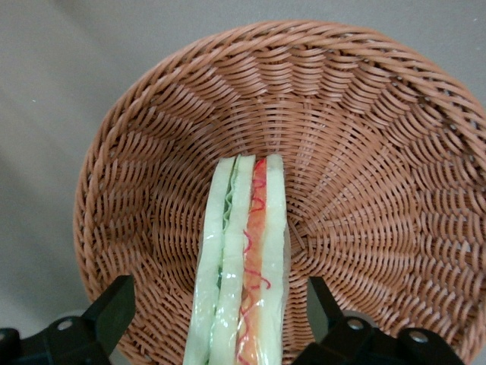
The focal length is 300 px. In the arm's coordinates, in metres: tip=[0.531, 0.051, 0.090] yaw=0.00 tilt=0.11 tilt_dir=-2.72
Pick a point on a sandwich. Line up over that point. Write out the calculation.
Sandwich: pixel (244, 266)
Going straight down, the gripper lands at: (223, 280)
Offset right in the picture ~ 0.012 m
Offset up in the picture ~ 0.006 m
Picture right, in the arm's axes = (cos(yaw), sin(yaw)) = (cos(0.00), sin(0.00)) = (1.000, 0.000)
Picture up, in the arm's axes = (-sin(yaw), cos(yaw)) = (0.000, 1.000)
Move = offset right * picture right + offset up * picture up = 0.012 * (1.000, 0.000) + 0.006 * (0.000, 1.000) = (0.012, 0.006) m
New position = tip + move = (0.531, 0.051) + (0.012, 0.006) = (0.543, 0.057) m
Distance to move = sqrt(0.012**2 + 0.006**2) = 0.013 m
Lined up to begin with (within 0.02 m)? 0.013 < 0.02, so yes
